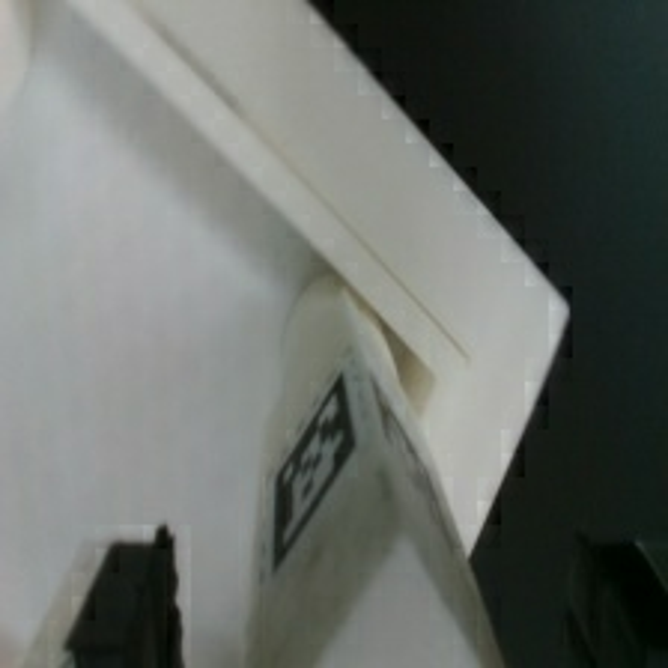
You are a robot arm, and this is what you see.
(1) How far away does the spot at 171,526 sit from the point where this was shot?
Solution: 15.5 centimetres
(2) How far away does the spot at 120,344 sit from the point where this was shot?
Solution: 14.4 centimetres
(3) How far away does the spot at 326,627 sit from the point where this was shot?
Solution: 6.2 centimetres
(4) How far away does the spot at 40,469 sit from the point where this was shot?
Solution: 14.8 centimetres
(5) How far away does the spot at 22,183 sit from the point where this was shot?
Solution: 13.4 centimetres
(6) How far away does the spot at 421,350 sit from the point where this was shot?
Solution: 12.6 centimetres
